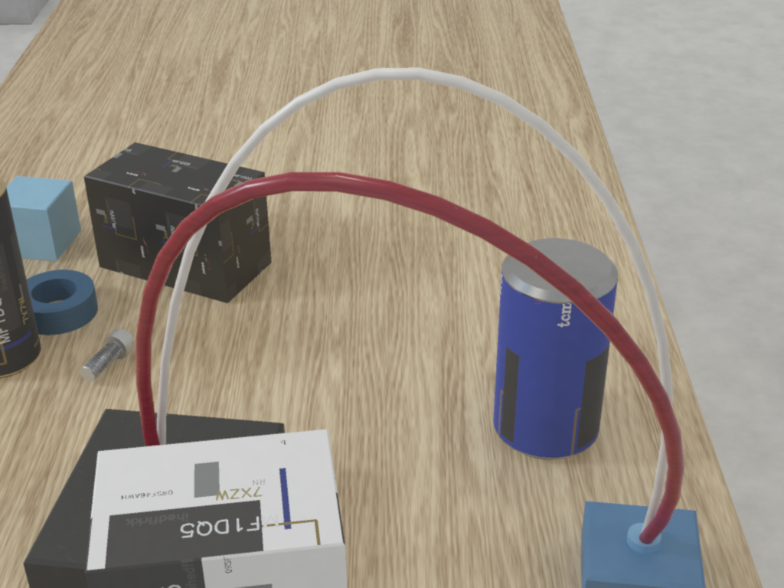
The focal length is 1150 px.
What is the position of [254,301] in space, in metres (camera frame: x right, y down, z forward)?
(-0.101, 0.005, 0.843)

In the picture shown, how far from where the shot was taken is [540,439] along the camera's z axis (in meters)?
0.684

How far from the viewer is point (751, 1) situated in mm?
3244

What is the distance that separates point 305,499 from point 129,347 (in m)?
0.370

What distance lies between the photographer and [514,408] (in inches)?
26.85

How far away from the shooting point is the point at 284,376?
768 millimetres

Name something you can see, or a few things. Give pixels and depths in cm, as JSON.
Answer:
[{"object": "cube", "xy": [44, 216], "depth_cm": 86.8}, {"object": "box", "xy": [157, 204], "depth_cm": 81.9}]

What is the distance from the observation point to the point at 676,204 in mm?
2269

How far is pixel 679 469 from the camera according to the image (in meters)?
0.504

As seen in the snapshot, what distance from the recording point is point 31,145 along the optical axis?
41.76 inches

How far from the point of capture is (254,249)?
856 millimetres

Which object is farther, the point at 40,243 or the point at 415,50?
the point at 415,50

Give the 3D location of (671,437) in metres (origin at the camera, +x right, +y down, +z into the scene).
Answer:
(0.117, 0.060, 0.481)

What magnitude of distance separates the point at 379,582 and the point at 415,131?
1.827ft

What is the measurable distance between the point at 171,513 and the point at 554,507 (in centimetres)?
29.1

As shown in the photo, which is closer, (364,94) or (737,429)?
(364,94)

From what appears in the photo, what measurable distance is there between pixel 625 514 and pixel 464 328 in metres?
0.230

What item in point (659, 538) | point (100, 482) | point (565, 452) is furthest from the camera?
point (565, 452)
